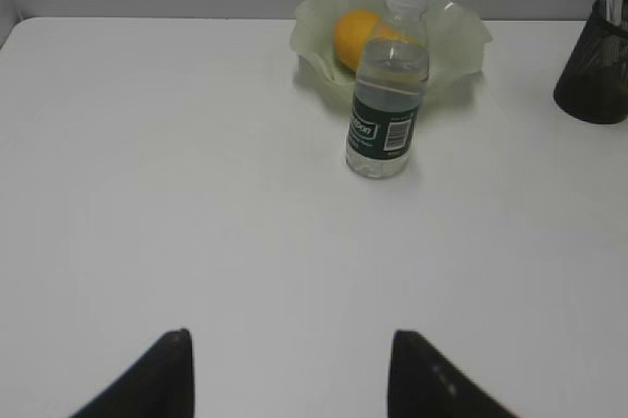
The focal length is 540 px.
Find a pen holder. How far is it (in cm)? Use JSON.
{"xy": [590, 92], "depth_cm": 54.9}
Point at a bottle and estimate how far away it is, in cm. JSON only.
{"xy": [393, 67], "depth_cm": 41.9}
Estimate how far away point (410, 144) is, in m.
0.484
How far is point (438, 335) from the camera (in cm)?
39.0
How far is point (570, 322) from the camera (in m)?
0.400
